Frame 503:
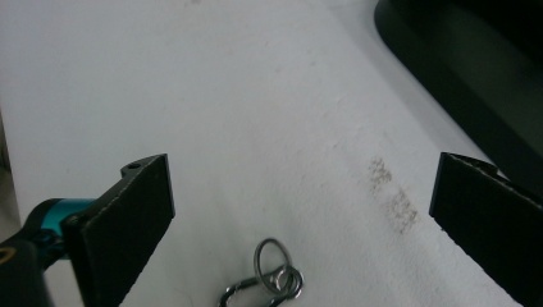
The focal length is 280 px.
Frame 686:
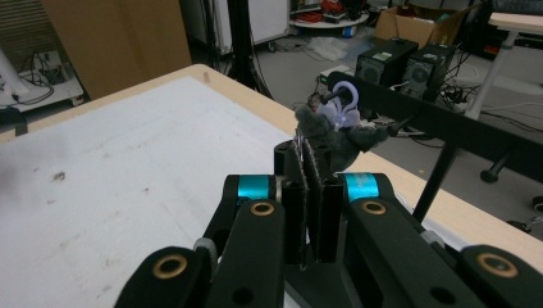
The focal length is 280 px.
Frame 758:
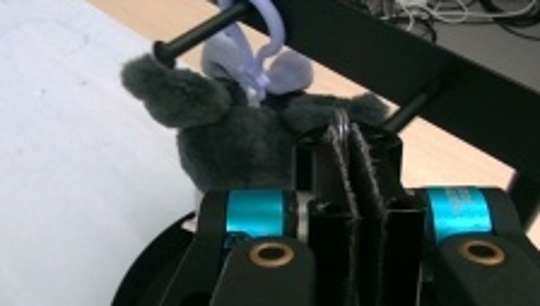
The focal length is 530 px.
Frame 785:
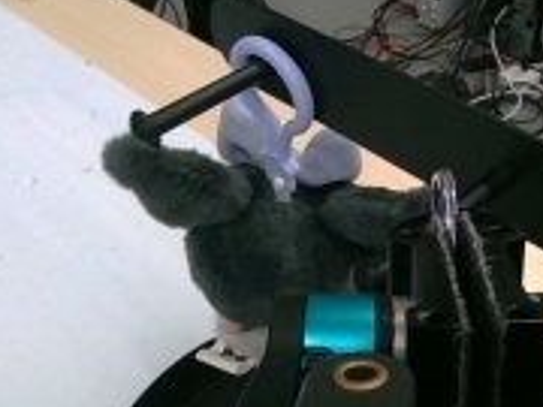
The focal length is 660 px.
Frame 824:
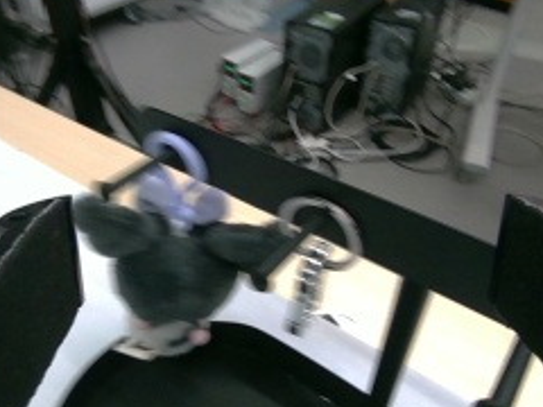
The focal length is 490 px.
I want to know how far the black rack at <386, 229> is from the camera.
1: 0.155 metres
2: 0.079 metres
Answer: 1
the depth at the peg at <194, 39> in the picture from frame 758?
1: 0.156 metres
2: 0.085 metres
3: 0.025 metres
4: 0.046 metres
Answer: 1
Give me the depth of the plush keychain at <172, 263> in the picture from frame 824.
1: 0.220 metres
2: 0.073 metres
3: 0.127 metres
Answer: 1
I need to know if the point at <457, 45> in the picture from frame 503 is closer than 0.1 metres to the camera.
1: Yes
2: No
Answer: 2
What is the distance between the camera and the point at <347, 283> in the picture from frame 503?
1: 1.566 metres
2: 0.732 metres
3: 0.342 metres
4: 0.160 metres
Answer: 4
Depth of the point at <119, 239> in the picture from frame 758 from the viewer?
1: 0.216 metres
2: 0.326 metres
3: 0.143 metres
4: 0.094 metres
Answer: 2
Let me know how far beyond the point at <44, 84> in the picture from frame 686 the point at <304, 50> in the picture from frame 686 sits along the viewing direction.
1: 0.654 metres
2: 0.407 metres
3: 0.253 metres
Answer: 1
